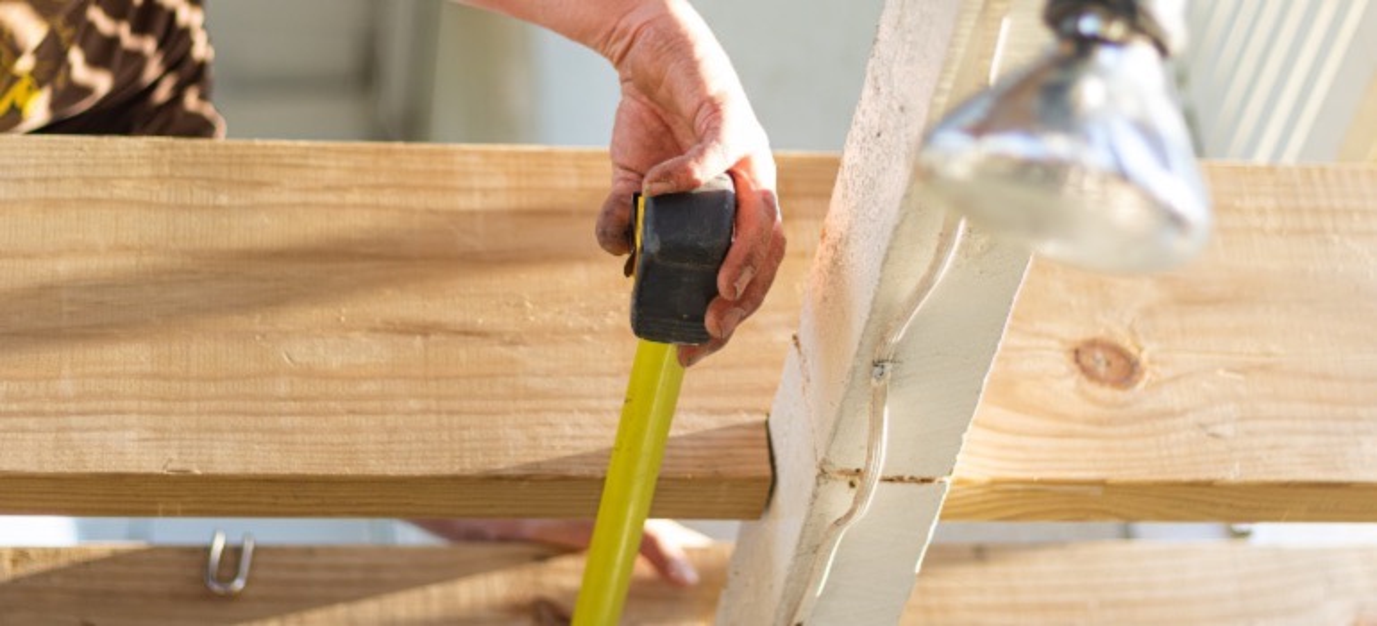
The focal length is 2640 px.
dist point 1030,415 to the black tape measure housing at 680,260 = 0.2 m
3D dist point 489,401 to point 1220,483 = 0.3 m
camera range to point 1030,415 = 1.3 m
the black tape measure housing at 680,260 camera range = 1.1 m
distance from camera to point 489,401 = 1.3 m
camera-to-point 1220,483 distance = 1.3 m
